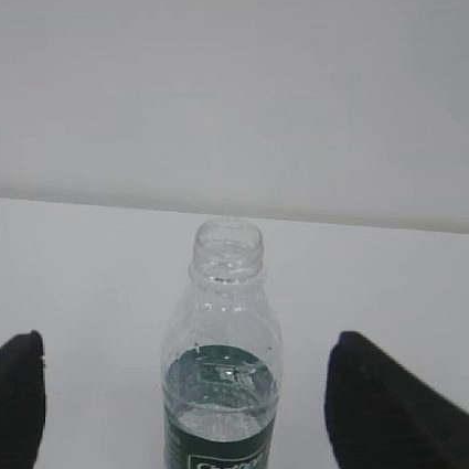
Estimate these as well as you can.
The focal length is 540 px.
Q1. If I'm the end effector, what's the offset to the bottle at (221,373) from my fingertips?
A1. right by 0.018 m; down by 0.083 m; forward by 0.096 m

